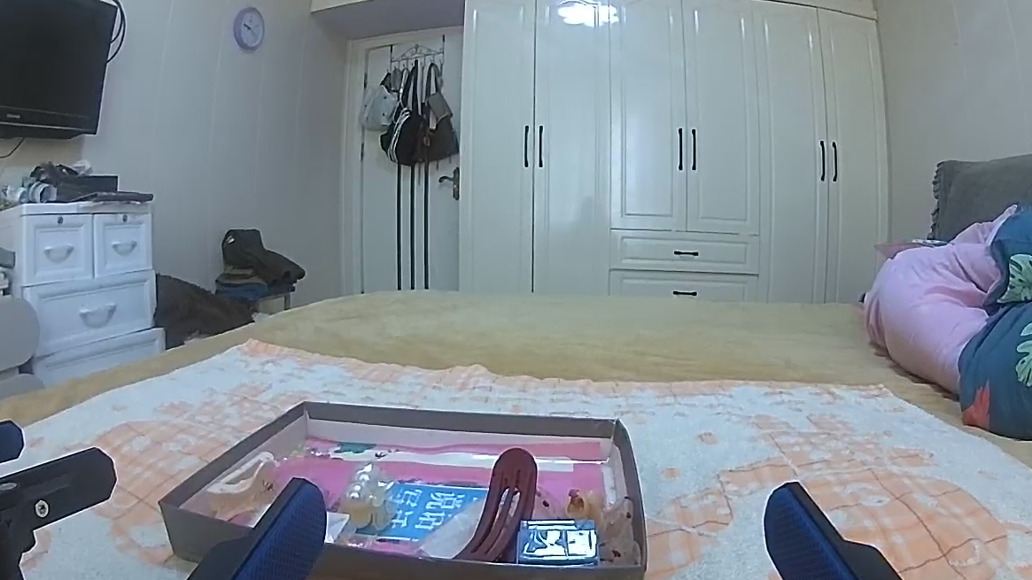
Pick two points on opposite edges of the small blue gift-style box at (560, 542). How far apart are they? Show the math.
True span ≈ 4.2 cm
Endpoints: (517, 542), (597, 542)
Span in pixels = 597 − 517 = 80 px
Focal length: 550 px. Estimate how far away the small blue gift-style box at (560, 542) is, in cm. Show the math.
Distance from the camera = focal length × true span ÷ span in pixels = 550 × 4.2 ÷ 80 = 28.9 cm
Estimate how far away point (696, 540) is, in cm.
33.2
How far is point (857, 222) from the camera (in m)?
2.550
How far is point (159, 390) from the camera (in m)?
0.578
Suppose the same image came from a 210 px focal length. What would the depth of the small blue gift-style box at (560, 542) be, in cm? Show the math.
Distance from the camera = focal length × true span ÷ span in pixels = 210 × 4.2 ÷ 80 = 11.0 cm
